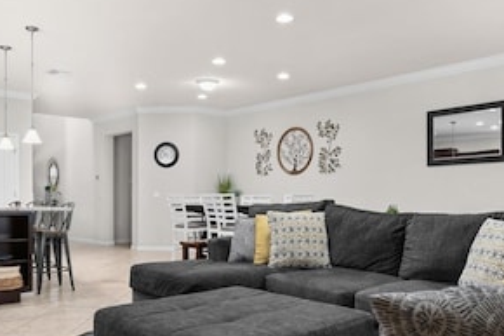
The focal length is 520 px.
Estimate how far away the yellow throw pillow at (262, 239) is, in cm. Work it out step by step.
Endpoints: (263, 214), (262, 264)
Real size ≈ 36.8 cm
Size in the image = √((263 − 262)² + (264 − 214)²) = 50 px
Depth = focal length × real size / size in the image = 520 × 36.8 / 50 = 382.7 cm
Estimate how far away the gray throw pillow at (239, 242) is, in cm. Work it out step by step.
Endpoints: (246, 216), (239, 262)
Real size ≈ 35.2 cm
Size in the image = √((246 − 239)² + (262 − 216)²) = 47 px
Depth = focal length × real size / size in the image = 520 × 35.2 / 47 = 389.4 cm
